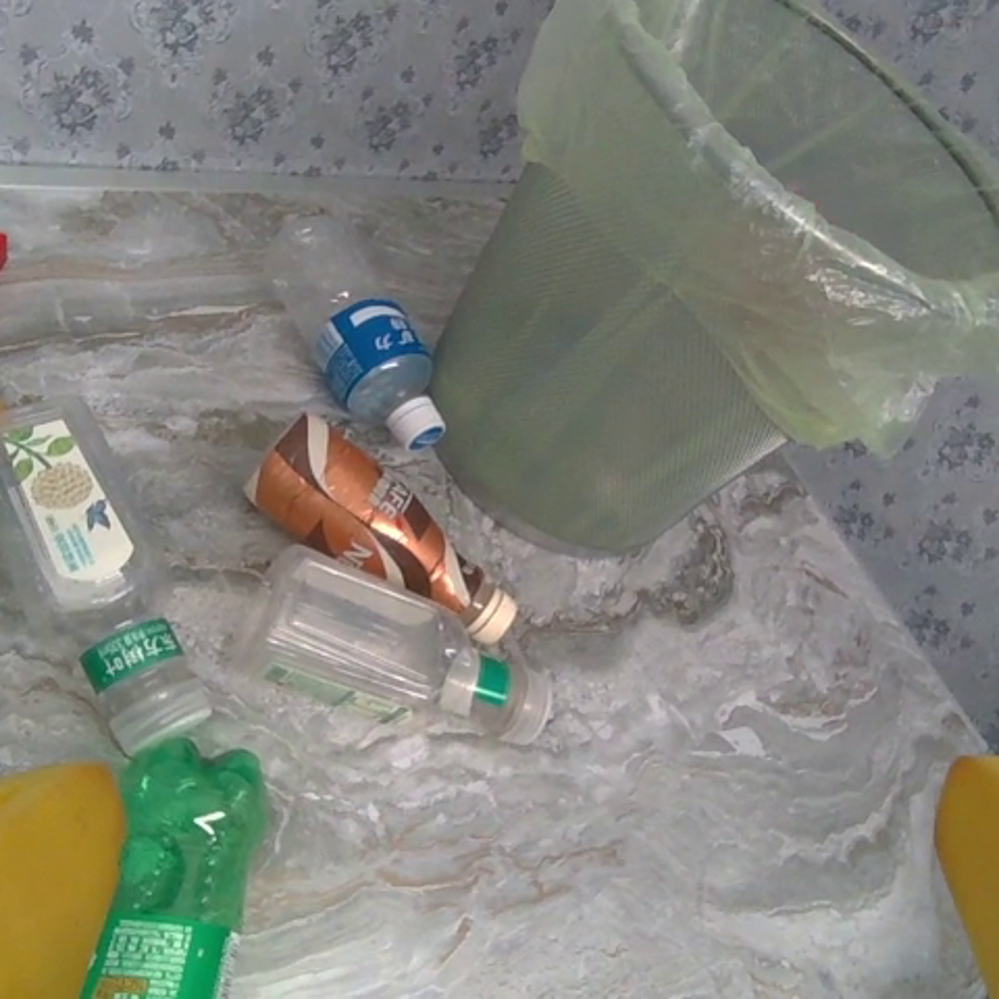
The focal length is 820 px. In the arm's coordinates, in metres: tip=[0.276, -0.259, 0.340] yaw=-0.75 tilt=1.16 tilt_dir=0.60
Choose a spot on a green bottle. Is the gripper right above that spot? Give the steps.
Green bottle: pixel (196, 810)
Where the gripper would land: below the image
Offset right in the image ~ -0.009 m
Offset up in the image ~ 0.071 m
Image right, in the arm's axes = (cos(yaw), sin(yaw)) = (cos(-0.75), sin(-0.75)) = (0.732, -0.682)
Image up, in the arm's axes = (-sin(yaw), cos(yaw)) = (0.682, 0.732)
Move = offset right * image right + offset up * image up = -0.009 * (0.732, -0.682) + 0.071 * (0.682, 0.732) = (0.042, 0.058) m
Target = tip + move = (0.276, -0.259) + (0.042, 0.058) = (0.318, -0.201) m
Length of the move = sqrt(0.042**2 + 0.058**2) = 0.072 m
Lined up (within 0.02 m)? 0.072 >= 0.02, so no
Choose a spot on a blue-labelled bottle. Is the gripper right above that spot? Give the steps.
Blue-labelled bottle: pixel (375, 365)
Where the gripper would land: below the image
Offset right in the image ~ 0.031 m
Offset up in the image ~ 0.335 m
Image right, in the arm's axes = (cos(yaw), sin(yaw)) = (cos(-0.75), sin(-0.75)) = (0.732, -0.682)
Image up, in the arm's axes = (-sin(yaw), cos(yaw)) = (0.682, 0.732)
Move = offset right * image right + offset up * image up = 0.031 * (0.732, -0.682) + 0.335 * (0.682, 0.732) = (0.251, 0.224) m
Target = tip + move = (0.276, -0.259) + (0.251, 0.224) = (0.527, -0.035) m
Length of the move = sqrt(0.251**2 + 0.224**2) = 0.336 m
Lined up (within 0.02 m)? 0.336 >= 0.02, so no
